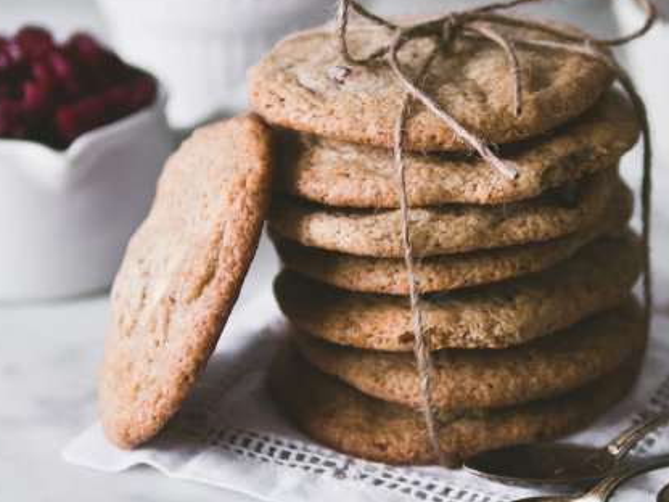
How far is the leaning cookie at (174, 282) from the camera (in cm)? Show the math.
Edges: (249, 113), (114, 446)
Real span ≈ 8.0 cm
Apparent span = √((249 - 114)² + (446 - 113)²) = 359 px
Focal length ≈ 2240 px
Depth = focal length · real span / apparent span = 2240 · 8.0 / 359 = 49.9 cm
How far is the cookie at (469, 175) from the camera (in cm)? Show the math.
Edges: (279, 186), (639, 136)
Real span ≈ 8.0 cm
Apparent span = √((639 - 279)² + (186 - 136)²) = 363 px
Depth = focal length · real span / apparent span = 2240 · 8.0 / 363 = 49.4 cm
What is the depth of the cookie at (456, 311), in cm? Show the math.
Edges: (281, 311), (638, 277)
Real span ≈ 8.0 cm
Apparent span = √((638 - 281)² + (311 - 277)²) = 359 px
Depth = focal length · real span / apparent span = 2240 · 8.0 / 359 = 49.9 cm
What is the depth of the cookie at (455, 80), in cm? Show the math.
Edges: (253, 66), (591, 107)
Real span ≈ 7.6 cm
Apparent span = √((591 - 253)² + (107 - 66)²) = 340 px
Depth = focal length · real span / apparent span = 2240 · 7.6 / 340 = 50.1 cm
